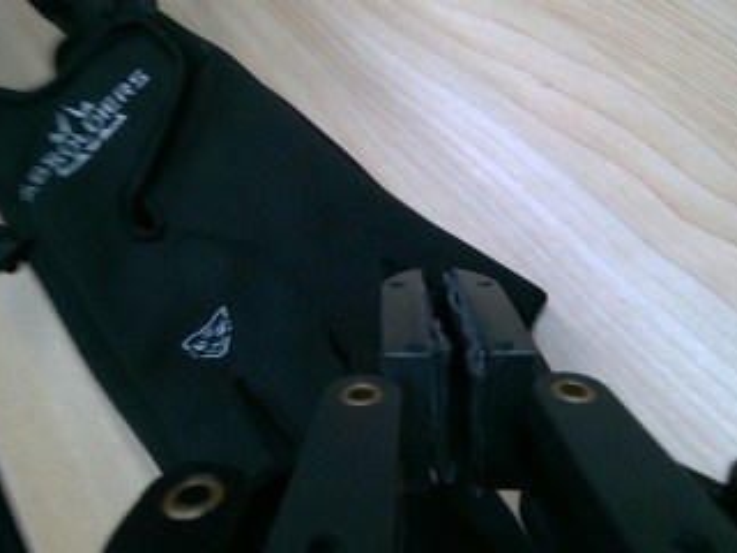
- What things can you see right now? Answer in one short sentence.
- I can see a dark fabric item with pale printed logos lying on a light surface, with my black gripper in front.
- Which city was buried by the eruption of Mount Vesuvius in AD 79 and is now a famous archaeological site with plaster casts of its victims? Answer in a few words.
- Pompeii, in Italy
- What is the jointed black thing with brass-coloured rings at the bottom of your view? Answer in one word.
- Gripper
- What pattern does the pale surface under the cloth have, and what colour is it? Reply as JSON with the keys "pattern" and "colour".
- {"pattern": "wood grain", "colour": "light beige"}
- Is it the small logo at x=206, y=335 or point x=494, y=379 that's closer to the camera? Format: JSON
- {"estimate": "point x=494, y=379"}
